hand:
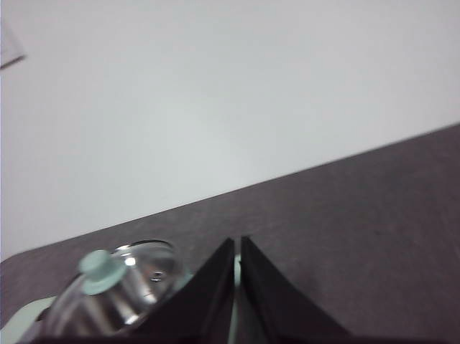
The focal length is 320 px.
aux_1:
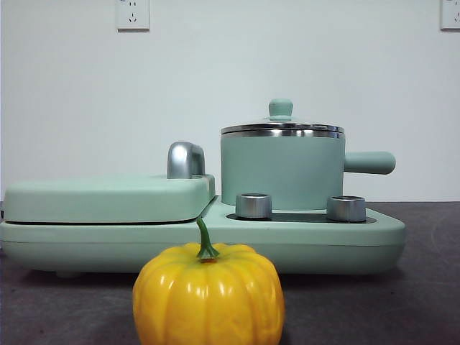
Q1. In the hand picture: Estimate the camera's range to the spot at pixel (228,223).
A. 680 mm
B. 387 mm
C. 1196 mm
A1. A. 680 mm

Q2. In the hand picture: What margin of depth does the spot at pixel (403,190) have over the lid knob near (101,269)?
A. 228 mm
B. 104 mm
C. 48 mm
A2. A. 228 mm

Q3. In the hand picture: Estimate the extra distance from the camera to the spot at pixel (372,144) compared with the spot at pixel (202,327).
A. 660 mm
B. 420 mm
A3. A. 660 mm

